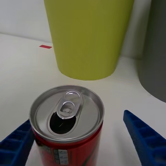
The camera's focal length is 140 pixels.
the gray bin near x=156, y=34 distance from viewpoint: 21.8 cm
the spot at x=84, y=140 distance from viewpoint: 8.4 cm
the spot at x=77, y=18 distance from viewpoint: 22.3 cm
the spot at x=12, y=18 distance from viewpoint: 50.1 cm
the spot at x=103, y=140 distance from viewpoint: 19.2 cm
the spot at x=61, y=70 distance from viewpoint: 32.1 cm
